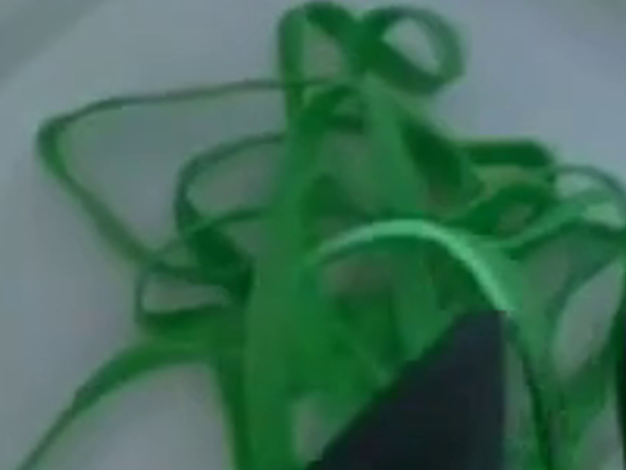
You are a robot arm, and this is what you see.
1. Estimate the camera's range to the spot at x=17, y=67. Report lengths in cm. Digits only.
19.0
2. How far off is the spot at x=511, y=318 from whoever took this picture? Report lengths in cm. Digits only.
16.9
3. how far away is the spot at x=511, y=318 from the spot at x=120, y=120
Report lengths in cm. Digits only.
7.9
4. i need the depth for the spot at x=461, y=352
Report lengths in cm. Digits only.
9.2
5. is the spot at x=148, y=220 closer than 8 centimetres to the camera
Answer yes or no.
no
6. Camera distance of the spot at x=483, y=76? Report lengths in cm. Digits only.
18.6
